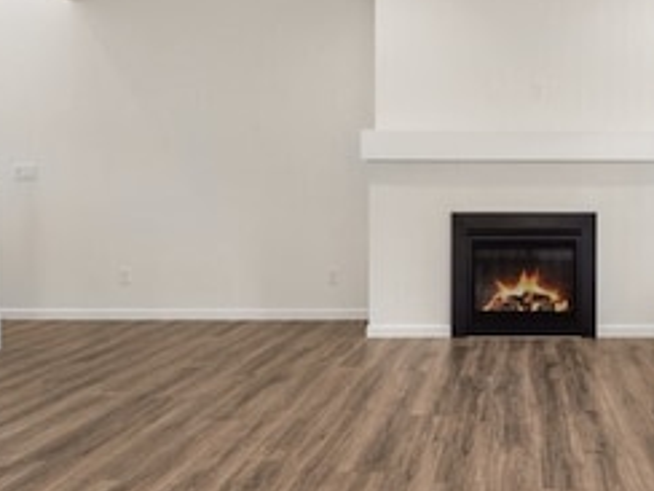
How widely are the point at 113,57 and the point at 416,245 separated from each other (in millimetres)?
2919

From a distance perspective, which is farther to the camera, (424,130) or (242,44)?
(242,44)

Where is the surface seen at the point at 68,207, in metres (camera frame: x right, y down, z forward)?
(-1.91, -0.34, 6.29)

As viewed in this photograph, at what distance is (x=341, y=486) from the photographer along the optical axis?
255 cm

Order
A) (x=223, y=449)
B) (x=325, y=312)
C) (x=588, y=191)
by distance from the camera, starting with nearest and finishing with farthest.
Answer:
(x=223, y=449) → (x=588, y=191) → (x=325, y=312)

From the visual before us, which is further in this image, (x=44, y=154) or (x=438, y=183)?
(x=44, y=154)

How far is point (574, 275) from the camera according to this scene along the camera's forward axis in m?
4.71

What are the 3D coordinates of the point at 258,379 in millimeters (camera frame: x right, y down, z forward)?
(-301, 711, 4096)

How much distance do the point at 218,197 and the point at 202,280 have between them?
2.21 ft

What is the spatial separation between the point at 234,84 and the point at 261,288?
5.37 feet

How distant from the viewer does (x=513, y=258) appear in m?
4.87

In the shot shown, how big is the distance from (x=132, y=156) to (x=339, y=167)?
1647mm

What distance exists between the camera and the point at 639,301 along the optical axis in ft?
15.1

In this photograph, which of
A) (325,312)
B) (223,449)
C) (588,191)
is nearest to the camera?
(223,449)

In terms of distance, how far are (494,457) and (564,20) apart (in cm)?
331

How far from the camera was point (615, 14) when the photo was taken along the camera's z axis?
15.0 feet

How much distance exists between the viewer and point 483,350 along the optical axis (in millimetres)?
4474

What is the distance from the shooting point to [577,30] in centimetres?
464

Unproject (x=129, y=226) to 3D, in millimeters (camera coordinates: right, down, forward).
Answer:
(-1438, -182, 6181)

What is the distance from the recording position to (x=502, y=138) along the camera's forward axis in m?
4.71

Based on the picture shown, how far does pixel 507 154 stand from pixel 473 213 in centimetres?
49

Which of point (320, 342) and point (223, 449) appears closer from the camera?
point (223, 449)

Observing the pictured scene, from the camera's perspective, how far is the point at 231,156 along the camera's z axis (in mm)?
5927
